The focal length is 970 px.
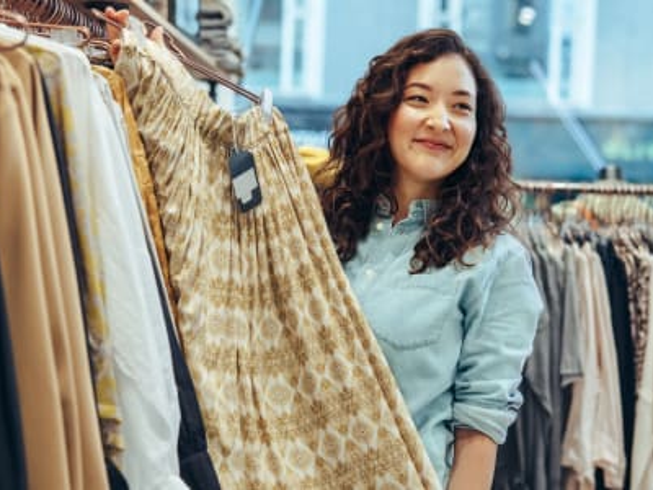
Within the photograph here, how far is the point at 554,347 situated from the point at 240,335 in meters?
1.23

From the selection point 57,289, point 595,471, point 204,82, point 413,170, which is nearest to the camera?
point 57,289

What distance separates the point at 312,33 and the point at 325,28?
0.08 m

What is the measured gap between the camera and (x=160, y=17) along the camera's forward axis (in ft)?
7.60

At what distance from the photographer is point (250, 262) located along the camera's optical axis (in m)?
1.33

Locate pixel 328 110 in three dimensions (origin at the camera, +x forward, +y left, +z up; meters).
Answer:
(5.10, -0.01, 0.71)

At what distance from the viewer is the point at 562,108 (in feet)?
16.3

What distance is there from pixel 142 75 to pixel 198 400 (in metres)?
0.43

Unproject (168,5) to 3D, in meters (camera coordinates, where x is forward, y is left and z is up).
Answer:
(2.59, 0.41, 0.63)

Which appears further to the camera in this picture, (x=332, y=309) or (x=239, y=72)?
(x=239, y=72)

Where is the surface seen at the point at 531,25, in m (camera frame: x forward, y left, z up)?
(4.93, -1.05, 1.12)

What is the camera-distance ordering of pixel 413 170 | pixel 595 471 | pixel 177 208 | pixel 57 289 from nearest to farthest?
pixel 57 289, pixel 177 208, pixel 413 170, pixel 595 471

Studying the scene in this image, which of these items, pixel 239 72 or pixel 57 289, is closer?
pixel 57 289

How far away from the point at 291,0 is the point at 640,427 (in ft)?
11.2

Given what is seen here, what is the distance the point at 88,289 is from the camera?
1.02 meters

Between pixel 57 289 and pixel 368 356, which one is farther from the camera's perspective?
pixel 368 356

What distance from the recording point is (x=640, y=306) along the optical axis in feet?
7.76

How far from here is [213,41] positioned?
293 cm

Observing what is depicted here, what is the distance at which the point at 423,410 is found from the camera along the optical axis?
1.50 metres

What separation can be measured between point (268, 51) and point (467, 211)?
3.78 meters

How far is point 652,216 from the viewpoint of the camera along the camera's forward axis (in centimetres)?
276

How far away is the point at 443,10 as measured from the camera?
501 centimetres

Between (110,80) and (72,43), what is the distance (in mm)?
121
